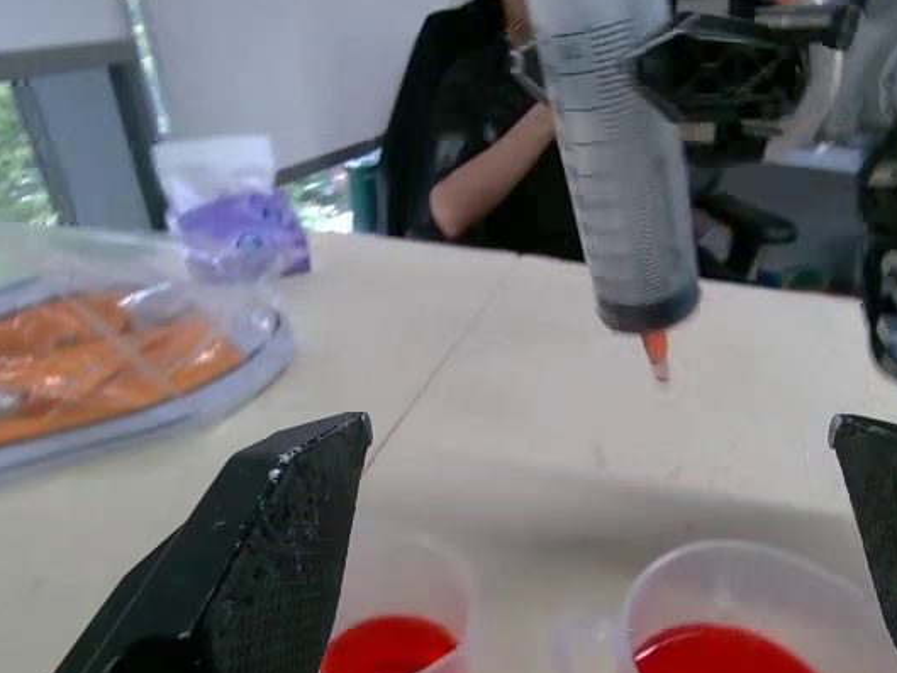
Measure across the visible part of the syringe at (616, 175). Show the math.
Real span ≈ 4.6 cm
Endpoints: (568, 180), (686, 168)
Apparent span = √((686 − 568)² + (180 − 168)²) = 119 px
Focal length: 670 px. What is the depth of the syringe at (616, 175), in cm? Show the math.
Depth = focal length × real span / apparent span = 670 × 4.6 / 119 = 25.9 cm
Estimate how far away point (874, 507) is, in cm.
9.0
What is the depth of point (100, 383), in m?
0.435
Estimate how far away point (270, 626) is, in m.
0.067
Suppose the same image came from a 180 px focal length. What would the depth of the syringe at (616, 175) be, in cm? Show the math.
Depth = focal length × real span / apparent span = 180 × 4.6 / 119 = 7.0 cm
